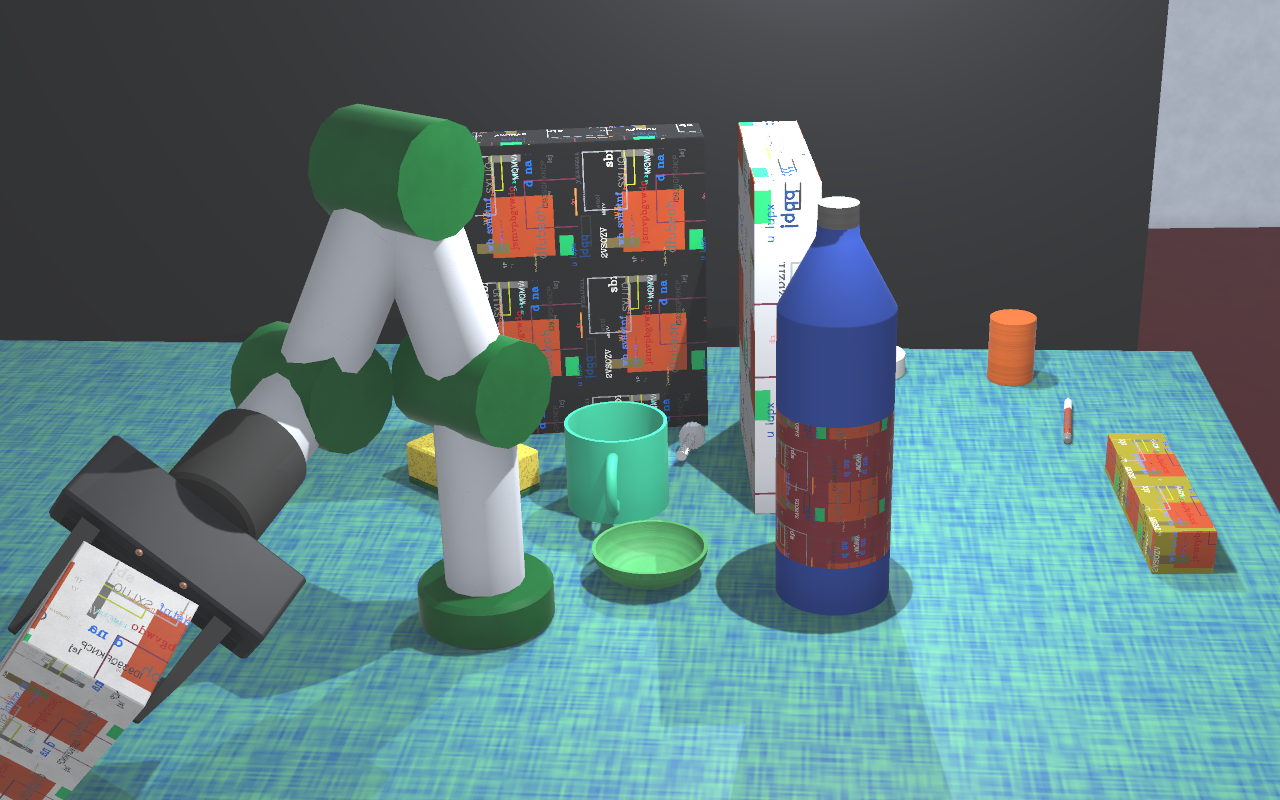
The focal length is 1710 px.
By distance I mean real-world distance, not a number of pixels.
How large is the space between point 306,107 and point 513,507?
1021mm

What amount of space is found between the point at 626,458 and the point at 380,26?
0.871 metres

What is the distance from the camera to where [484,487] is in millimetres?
1229

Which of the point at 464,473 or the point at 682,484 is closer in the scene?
the point at 464,473

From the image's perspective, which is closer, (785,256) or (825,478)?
(825,478)

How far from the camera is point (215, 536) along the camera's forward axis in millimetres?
1091

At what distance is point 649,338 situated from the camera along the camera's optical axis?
1591 millimetres

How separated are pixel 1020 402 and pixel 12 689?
1025mm

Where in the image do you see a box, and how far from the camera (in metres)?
(601, 262), 1.559 metres

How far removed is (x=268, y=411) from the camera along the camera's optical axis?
1151 millimetres

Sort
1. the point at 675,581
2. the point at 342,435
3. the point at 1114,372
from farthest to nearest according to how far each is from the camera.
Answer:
the point at 1114,372 → the point at 675,581 → the point at 342,435

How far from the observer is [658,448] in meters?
1.436

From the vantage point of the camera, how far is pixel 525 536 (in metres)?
1.427

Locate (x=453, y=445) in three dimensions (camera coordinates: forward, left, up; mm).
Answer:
(1219, 133, -33)

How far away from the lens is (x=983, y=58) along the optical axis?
6.592 feet

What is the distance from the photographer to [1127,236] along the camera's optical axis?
6.807 ft

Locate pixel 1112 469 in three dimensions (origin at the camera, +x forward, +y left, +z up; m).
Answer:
(1.480, -0.410, -0.060)

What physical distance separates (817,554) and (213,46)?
1.186 meters
